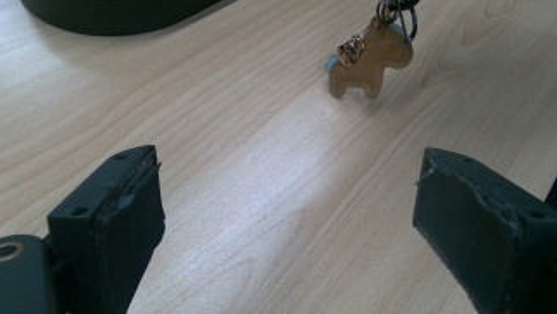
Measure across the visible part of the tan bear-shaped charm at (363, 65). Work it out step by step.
True size ≈ 5.6 cm
Opposite edges: (334, 95), (400, 29)
Size in the image = √((400 − 334)² + (95 − 29)²) = 93 px
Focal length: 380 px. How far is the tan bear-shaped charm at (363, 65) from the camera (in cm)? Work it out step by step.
Distance from the camera = focal length × true size / size in the image = 380 × 5.6 / 93 = 22.9 cm
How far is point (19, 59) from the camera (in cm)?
23.9
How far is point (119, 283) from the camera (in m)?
0.080
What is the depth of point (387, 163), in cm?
22.5
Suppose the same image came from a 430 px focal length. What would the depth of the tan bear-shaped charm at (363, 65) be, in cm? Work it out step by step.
Distance from the camera = focal length × true size / size in the image = 430 × 5.6 / 93 = 25.9 cm
